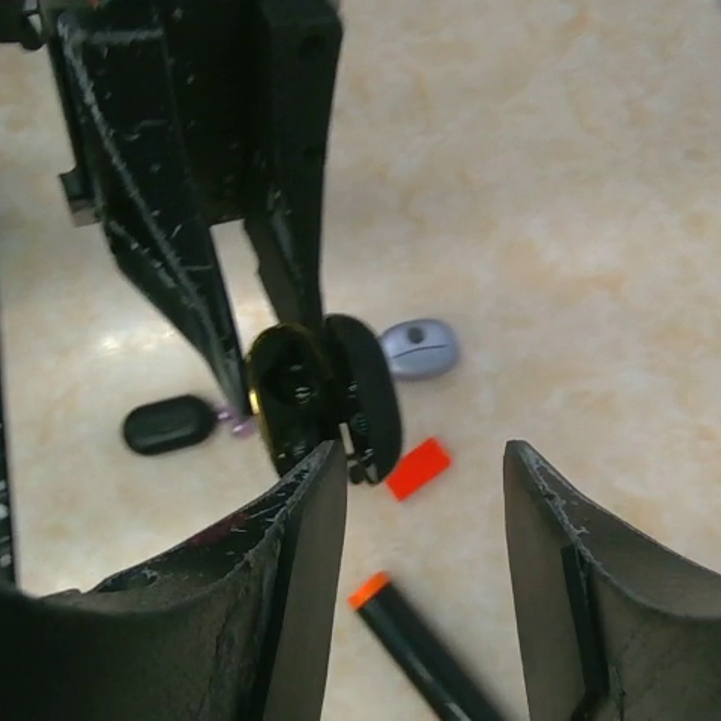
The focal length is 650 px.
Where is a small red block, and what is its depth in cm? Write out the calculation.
Location: (427, 461)
Opposite edges: (389, 488), (442, 449)
Size in the image = sqrt((442 - 389)^2 + (488 - 449)^2) = 66 px
Real size ≈ 4.9 cm
Distance from the camera = focal length * real size / size in the image = 650 * 4.9 / 66 = 48.3 cm
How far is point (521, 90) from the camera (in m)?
0.607
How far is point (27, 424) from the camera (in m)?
0.485
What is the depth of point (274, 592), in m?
0.078
